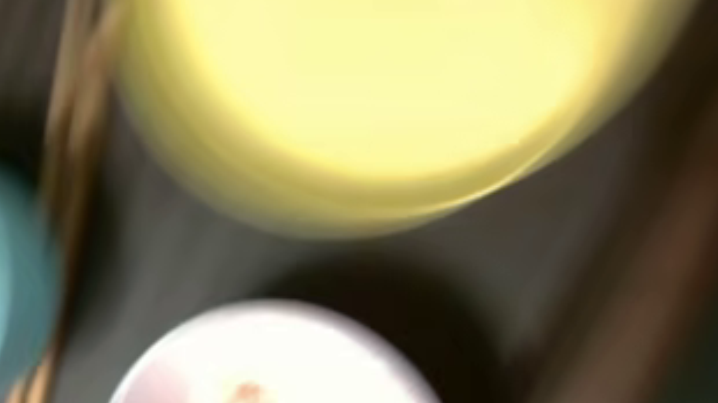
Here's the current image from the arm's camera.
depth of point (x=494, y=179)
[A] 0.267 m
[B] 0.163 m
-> A
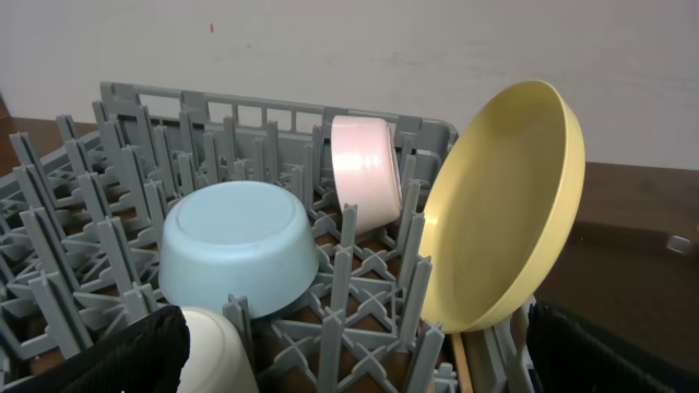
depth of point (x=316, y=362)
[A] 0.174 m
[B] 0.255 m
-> B
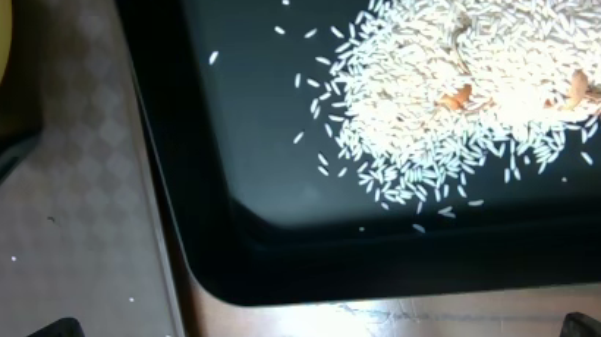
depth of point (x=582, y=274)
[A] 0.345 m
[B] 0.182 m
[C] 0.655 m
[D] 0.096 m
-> B
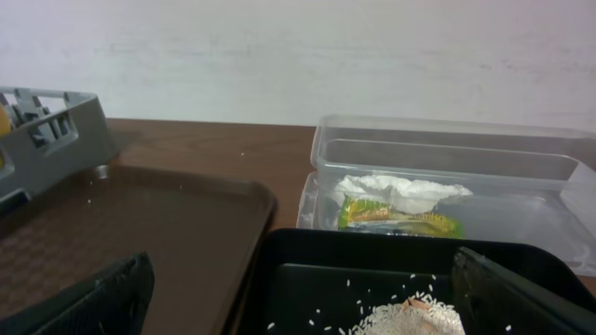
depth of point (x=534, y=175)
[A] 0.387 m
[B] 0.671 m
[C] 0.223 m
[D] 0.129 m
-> A
